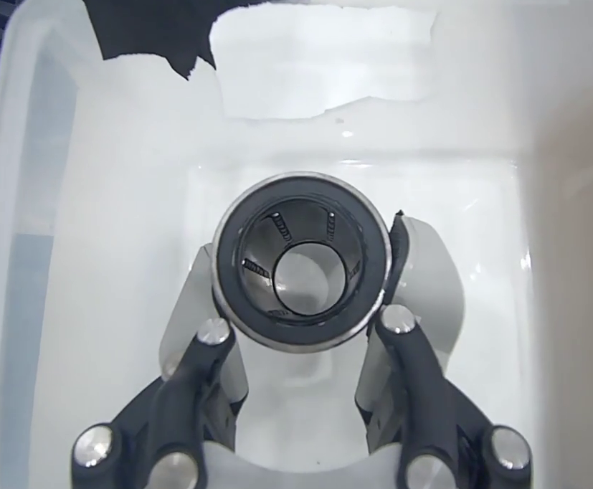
### I'm checking: the spot at pixel [528, 299] further than 0.12 m from the camera? Yes or no?
Yes.

### what depth is the spot at pixel [227, 299] at
(in m)
Roughly 0.101 m.

### i need the depth for the spot at pixel [195, 304]
(in m)
Depth: 0.102 m.

### Is the spot at pixel [300, 111] at less than 0.1 m from the camera? Yes or no?
No.

### Distance of the spot at pixel [227, 299] relative to the spot at pixel [300, 111]? (in m)
Roughly 0.080 m in a straight line.

